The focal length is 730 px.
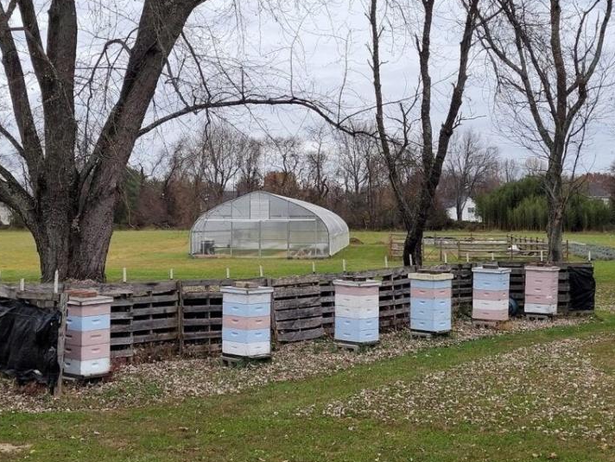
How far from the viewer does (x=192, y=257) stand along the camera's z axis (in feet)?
130

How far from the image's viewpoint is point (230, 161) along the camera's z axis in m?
68.6

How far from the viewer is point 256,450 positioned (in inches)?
272

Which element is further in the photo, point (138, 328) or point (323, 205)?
point (323, 205)

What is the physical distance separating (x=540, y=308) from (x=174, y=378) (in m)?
9.16

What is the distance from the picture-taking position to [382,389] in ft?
30.8

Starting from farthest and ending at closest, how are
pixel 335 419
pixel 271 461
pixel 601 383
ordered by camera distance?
pixel 601 383 → pixel 335 419 → pixel 271 461

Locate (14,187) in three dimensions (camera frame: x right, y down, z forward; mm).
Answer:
(-4410, -652, 11200)

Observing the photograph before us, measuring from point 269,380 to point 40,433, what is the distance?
3.40 meters

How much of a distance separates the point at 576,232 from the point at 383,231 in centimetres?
1838

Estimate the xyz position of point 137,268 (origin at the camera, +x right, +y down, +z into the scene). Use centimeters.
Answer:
(-755, 165, 3301)

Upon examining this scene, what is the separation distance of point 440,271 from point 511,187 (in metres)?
59.0

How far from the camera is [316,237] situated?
127ft

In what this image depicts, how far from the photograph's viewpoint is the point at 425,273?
47.2ft

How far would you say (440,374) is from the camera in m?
10.3

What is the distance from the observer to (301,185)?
253 ft

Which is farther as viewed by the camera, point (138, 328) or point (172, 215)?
point (172, 215)

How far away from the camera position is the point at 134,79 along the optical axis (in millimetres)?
11317

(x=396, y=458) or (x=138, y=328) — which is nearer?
(x=396, y=458)

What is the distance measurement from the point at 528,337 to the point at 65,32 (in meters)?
9.73

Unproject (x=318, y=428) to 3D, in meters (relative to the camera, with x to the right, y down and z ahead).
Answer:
(0.11, 2.05, 7.64)

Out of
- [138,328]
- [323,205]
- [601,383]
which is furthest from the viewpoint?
[323,205]

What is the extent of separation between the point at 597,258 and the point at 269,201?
17.8m
